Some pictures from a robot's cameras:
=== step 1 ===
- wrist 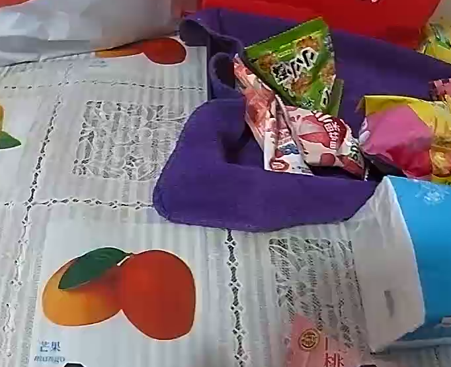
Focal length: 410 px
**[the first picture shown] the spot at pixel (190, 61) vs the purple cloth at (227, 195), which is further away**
the spot at pixel (190, 61)

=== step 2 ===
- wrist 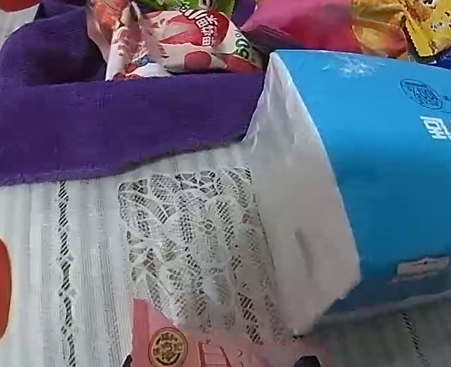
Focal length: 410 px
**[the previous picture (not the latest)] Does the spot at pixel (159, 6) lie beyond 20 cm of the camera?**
yes

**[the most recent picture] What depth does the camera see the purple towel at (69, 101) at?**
~14.2 cm

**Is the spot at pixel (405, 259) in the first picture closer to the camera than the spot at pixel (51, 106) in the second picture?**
no

